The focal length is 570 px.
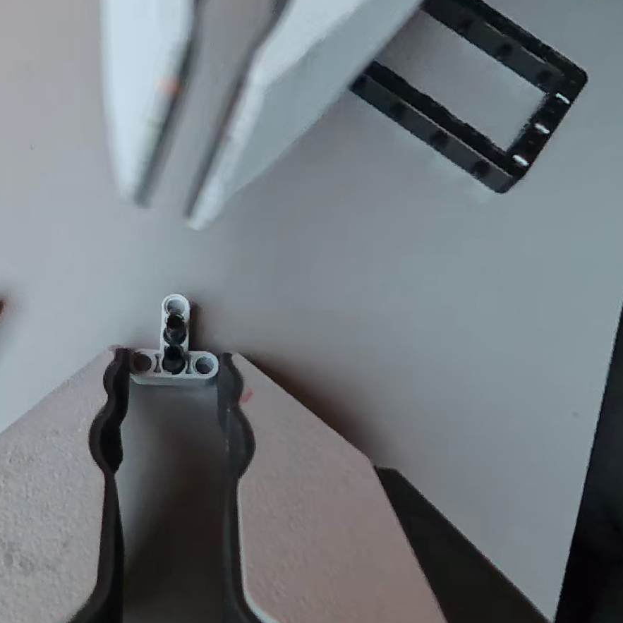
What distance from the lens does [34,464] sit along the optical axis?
0.274 ft

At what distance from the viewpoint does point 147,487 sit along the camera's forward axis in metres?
0.136

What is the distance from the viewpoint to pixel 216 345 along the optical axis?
0.521 ft

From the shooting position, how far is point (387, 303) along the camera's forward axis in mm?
183

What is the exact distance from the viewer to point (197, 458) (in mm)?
144

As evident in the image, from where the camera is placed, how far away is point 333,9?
0.314 ft
